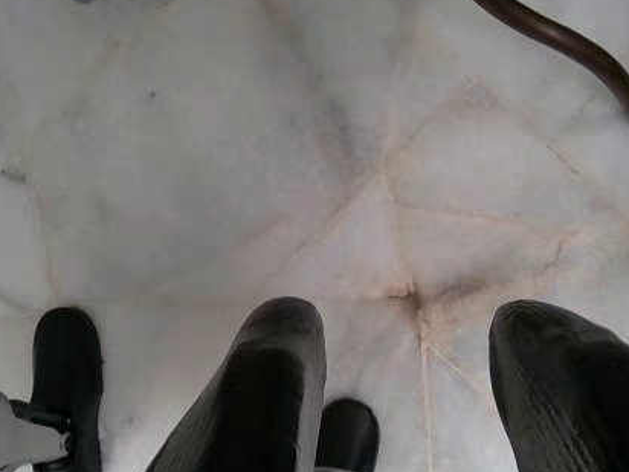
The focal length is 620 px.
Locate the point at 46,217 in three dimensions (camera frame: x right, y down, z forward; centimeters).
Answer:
(-29.8, -2.0, 68.1)

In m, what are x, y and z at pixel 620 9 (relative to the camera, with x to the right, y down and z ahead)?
(0.336, -0.247, 0.682)

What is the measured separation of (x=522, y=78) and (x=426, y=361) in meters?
0.321

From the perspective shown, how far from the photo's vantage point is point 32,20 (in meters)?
0.725

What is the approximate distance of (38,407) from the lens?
1.863 ft

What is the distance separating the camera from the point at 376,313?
63.5 centimetres

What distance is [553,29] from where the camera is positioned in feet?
1.831

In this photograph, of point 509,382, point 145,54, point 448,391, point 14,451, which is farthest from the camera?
point 145,54

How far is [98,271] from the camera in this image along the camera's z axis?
66.7cm

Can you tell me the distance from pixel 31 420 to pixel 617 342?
551mm

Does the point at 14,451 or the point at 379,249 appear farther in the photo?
the point at 379,249

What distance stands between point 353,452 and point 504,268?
245 mm

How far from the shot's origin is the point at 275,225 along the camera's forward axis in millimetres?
660

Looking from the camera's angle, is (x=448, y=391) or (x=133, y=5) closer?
(x=448, y=391)

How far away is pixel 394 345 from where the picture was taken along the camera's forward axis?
62.8cm

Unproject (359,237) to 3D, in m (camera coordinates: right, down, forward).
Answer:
(0.048, 0.002, 0.651)

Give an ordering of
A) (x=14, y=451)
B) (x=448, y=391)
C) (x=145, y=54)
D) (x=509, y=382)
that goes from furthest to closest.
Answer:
(x=145, y=54) → (x=448, y=391) → (x=14, y=451) → (x=509, y=382)

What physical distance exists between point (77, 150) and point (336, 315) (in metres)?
0.345

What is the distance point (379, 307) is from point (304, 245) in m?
0.103

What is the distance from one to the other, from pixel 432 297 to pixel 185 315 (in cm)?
26.3

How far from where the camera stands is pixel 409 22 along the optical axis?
0.689m

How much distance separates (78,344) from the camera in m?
0.632

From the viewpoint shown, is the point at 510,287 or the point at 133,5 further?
the point at 133,5
